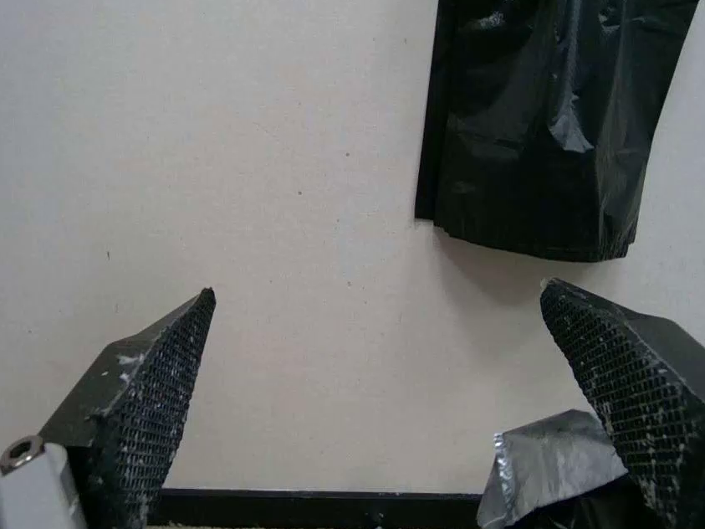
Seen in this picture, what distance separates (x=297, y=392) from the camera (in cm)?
62.2

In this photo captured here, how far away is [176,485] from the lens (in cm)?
64.4

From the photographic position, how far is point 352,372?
619 mm

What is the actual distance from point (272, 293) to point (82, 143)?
28.1cm

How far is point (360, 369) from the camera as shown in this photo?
0.618m

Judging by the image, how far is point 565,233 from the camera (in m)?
0.482

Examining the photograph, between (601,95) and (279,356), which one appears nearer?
(601,95)

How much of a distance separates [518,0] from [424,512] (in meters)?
0.575

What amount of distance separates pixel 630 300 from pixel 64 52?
799mm

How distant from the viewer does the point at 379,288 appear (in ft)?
1.922

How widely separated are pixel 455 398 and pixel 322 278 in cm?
25.4

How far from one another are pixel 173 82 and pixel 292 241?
0.210m

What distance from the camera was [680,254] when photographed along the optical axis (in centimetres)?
58.9

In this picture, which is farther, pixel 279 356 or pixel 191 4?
pixel 279 356

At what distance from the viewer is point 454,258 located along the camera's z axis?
1.902 ft

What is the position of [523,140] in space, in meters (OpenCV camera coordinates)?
(0.196, -0.106, 0.469)

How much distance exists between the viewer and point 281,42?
496 mm

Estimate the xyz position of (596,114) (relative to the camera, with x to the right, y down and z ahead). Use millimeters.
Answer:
(268, -123, 451)

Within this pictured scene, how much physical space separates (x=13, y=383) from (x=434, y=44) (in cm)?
69.2

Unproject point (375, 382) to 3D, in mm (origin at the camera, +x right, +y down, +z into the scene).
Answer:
(36, 134, 625)

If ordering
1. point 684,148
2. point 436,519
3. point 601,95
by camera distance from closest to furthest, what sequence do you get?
point 601,95
point 684,148
point 436,519

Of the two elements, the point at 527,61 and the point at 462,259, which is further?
the point at 462,259

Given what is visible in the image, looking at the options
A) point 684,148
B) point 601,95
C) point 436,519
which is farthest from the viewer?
point 436,519
